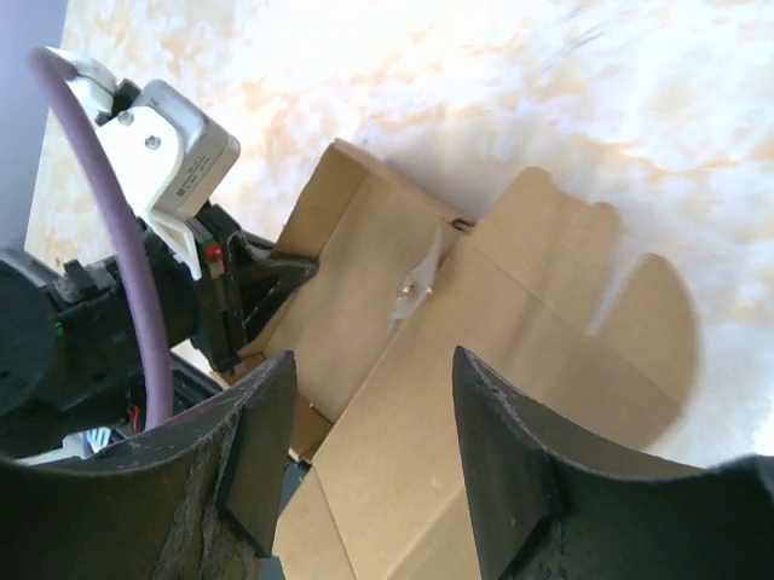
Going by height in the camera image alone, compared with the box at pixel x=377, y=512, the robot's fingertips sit higher.
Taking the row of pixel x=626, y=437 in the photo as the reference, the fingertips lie above it.
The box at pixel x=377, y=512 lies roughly 5.2 inches from the fingertips.
